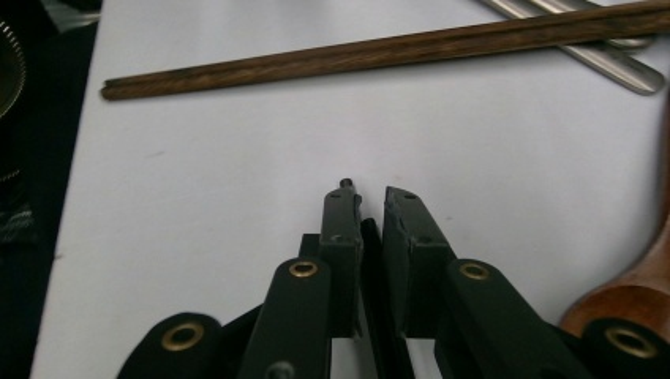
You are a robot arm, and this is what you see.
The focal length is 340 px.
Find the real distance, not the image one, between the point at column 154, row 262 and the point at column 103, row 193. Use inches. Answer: Roughly 1.3 inches
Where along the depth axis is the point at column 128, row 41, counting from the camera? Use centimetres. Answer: Roughly 14.6 centimetres
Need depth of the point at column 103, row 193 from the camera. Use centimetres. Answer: Roughly 11.8 centimetres
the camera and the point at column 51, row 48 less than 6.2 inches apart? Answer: Nope
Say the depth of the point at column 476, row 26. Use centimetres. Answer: Roughly 13.8 centimetres
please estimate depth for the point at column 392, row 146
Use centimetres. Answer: Roughly 12.5 centimetres
